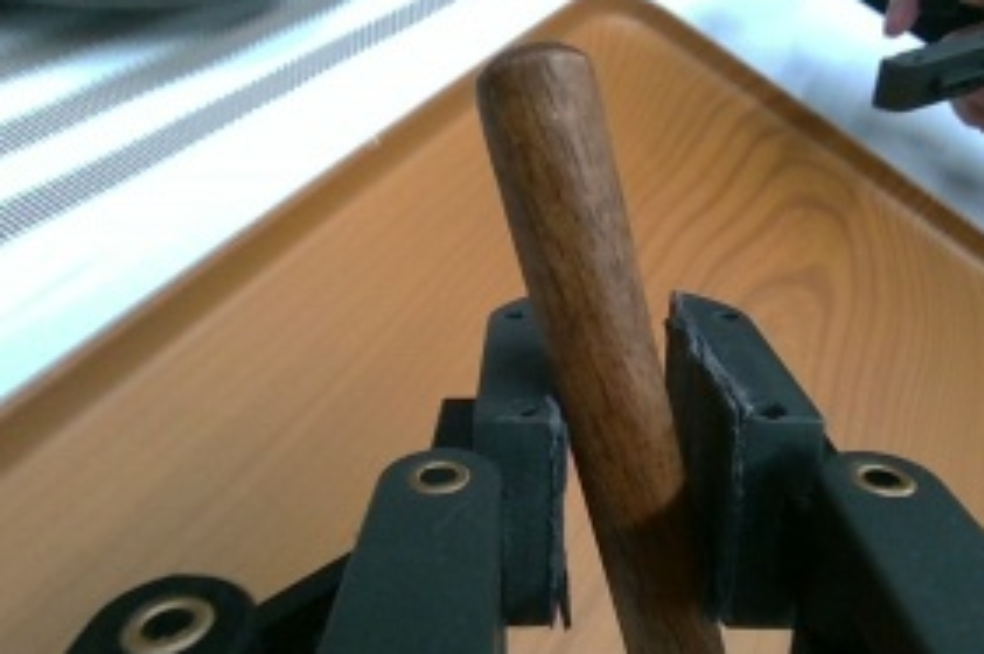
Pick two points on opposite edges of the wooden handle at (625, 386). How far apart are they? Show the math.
Physical size: about 1.1 cm
Opposite edges: (563, 403), (661, 378)
Size in pixels = sqrt((661 - 563)^2 + (403 - 378)^2) = 101 px
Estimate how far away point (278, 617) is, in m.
0.065
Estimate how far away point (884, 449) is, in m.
0.252
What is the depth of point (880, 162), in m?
0.353
